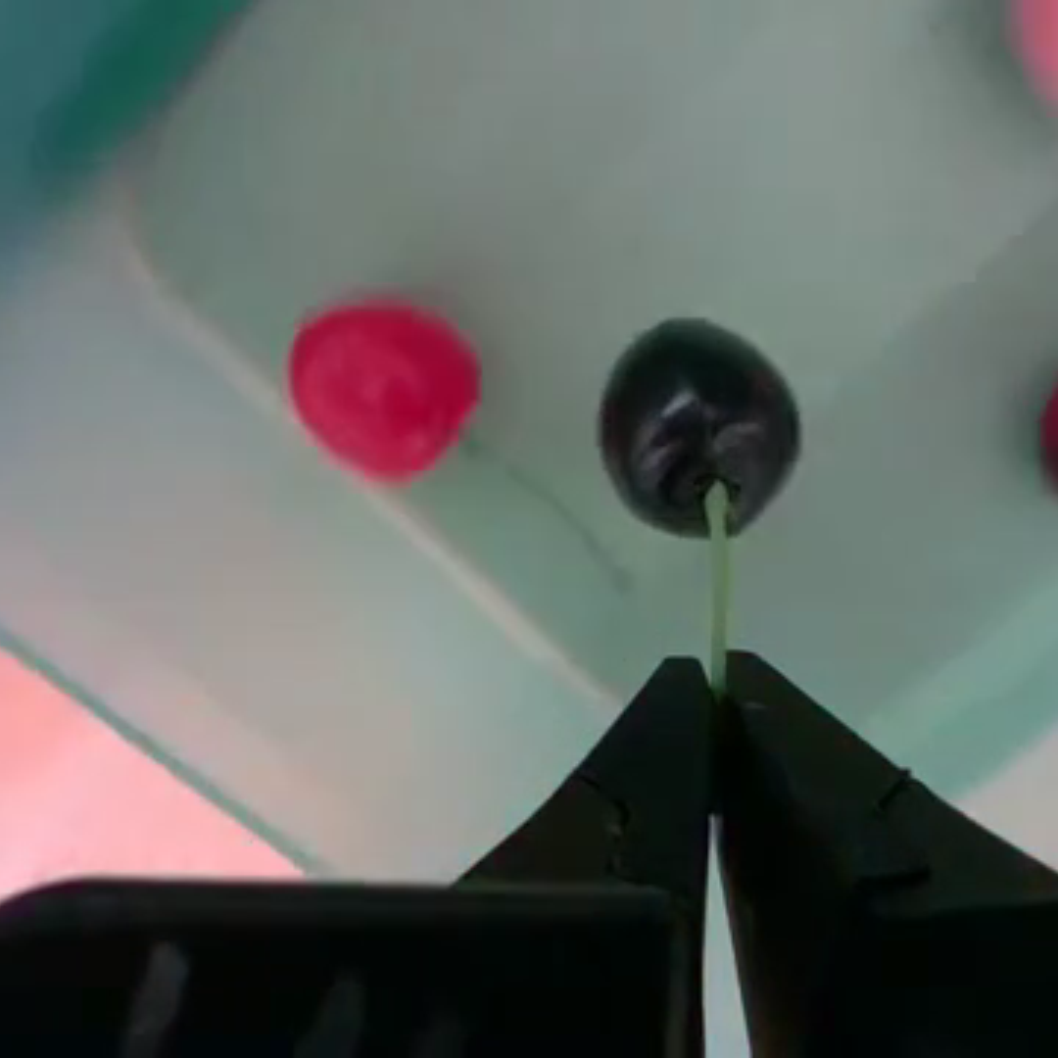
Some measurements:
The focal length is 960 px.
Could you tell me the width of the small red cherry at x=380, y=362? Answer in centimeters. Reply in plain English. In reality, the small red cherry at x=380, y=362 is 2.5 cm wide.
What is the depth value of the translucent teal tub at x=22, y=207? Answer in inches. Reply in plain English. The depth of the translucent teal tub at x=22, y=207 is 5.1 in.
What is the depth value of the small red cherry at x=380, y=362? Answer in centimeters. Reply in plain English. The distance from the camera to the small red cherry at x=380, y=362 is 12.4 cm.
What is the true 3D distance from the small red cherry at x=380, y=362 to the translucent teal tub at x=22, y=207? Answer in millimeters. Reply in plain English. Taking depth into account, the small red cherry at x=380, y=362 and the translucent teal tub at x=22, y=207 are 56 mm apart.
